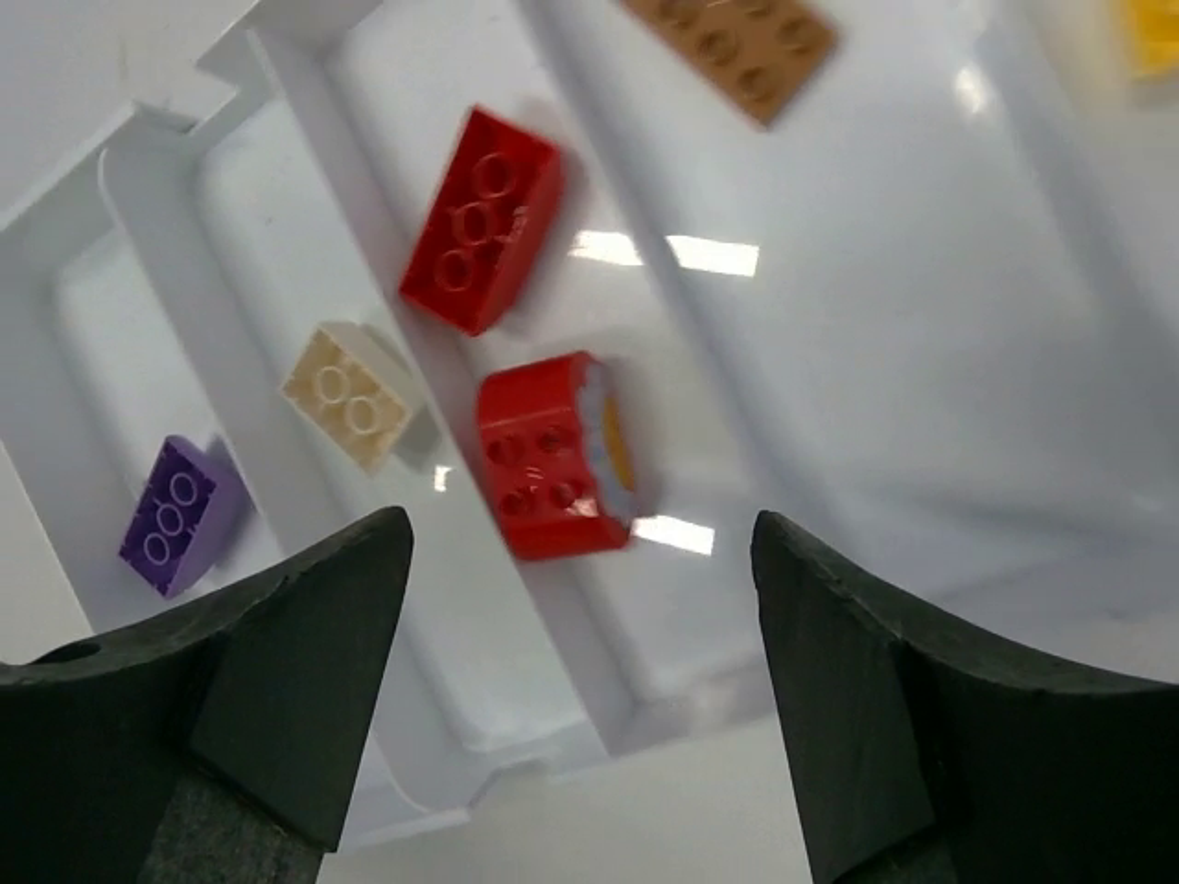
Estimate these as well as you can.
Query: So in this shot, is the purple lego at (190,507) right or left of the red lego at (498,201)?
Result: left
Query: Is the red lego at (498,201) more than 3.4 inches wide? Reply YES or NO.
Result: NO.
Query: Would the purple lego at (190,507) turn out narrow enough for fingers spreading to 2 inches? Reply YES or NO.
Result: YES.
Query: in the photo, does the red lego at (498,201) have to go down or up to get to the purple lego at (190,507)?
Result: down
